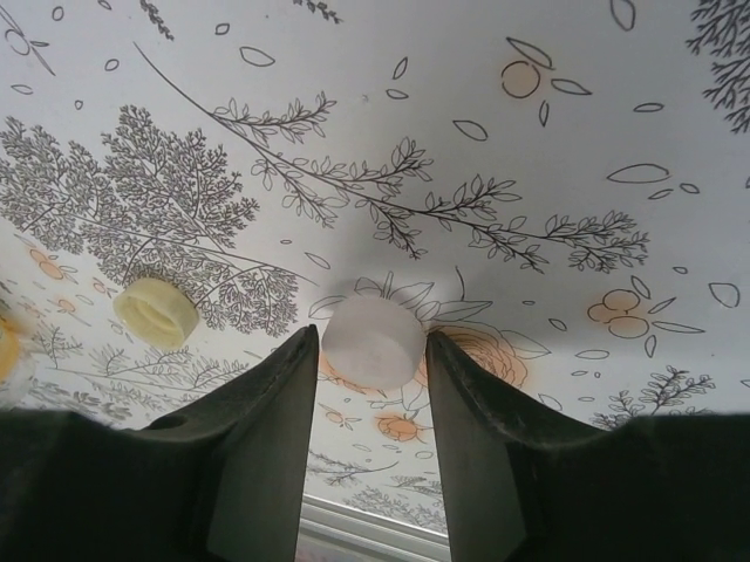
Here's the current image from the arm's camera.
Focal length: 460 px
Prompt: If the pale yellow cap @ column 155, row 312 were pushed directly toward the centre of the photo, which way would it move in the image, right or left?
Response: right

Prompt: In a copy of this image mirrored top-to-bottom, is the white cap @ column 373, row 341 to the right or left of the pale yellow cap @ column 155, row 312?
Response: right

